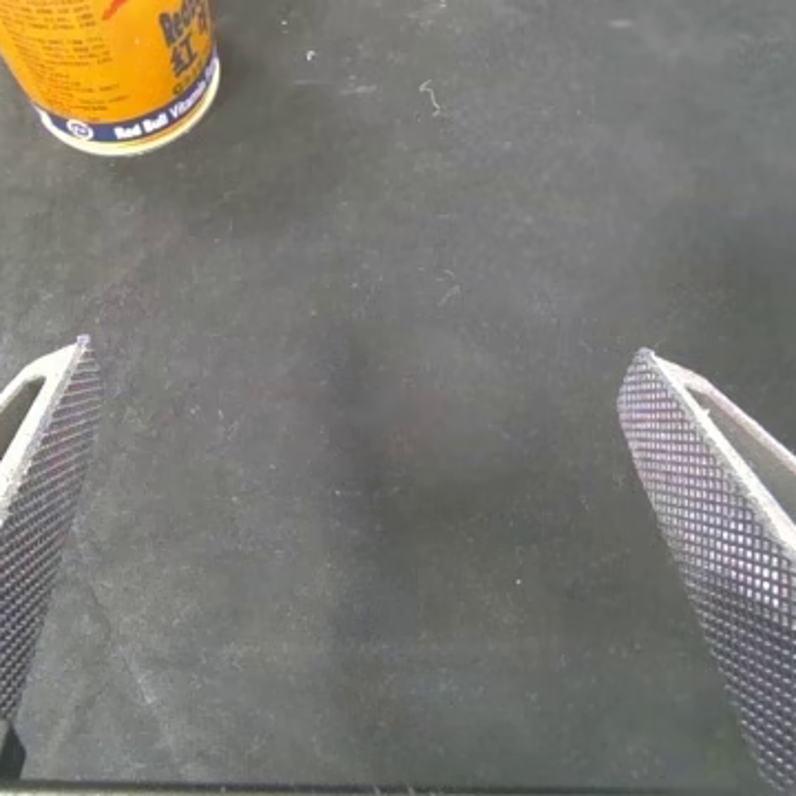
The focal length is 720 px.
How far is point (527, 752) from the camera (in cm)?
17.3
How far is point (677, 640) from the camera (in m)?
0.18
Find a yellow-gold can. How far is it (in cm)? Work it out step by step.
Pixel: (96, 67)
Edges: (14, 78), (220, 78)
Apparent size = 220 − 14 = 206 px
Actual size ≈ 6.3 cm
Distance from the camera = focal length × actual size / apparent size = 720 × 6.3 / 206 = 22.0 cm
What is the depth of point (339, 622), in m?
0.18
